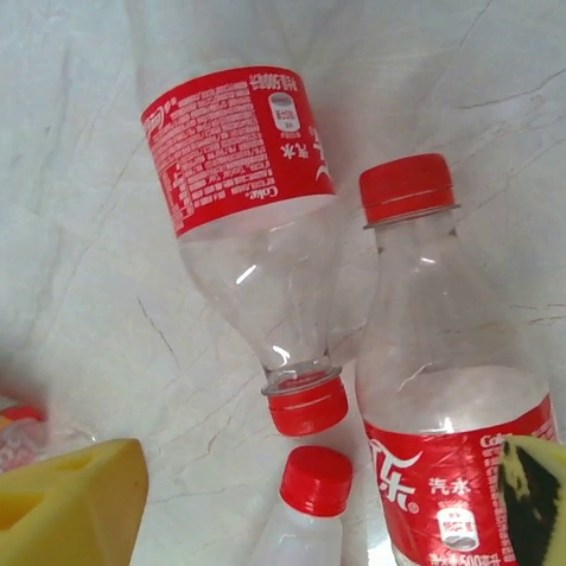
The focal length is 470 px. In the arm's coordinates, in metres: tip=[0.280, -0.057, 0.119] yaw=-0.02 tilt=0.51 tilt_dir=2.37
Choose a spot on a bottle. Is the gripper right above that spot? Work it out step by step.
Bottle: at (439, 424)
Spot straight below the gripper: (390, 378)
Error right in the image: about 0.016 m
Error up in the image: about -0.010 m
Image right, in the arm's axes = (cos(yaw), sin(yaw)) = (cos(-0.02), sin(-0.02)) = (1.000, -0.020)
Image up, in the arm's axes = (-sin(yaw), cos(yaw)) = (0.020, 1.000)
Move = error right * image right + error up * image up = 0.016 * (1.000, -0.020) + (-0.010) * (0.020, 1.000) = (0.016, -0.010) m
Target = tip + move = (0.280, -0.057) + (0.016, -0.010) = (0.296, -0.067) m
Length of the move = sqrt(0.016^2 + (-0.010)^2) = 0.019 m
Lined up (within 0.02 m)? 0.019 < 0.02, so yes
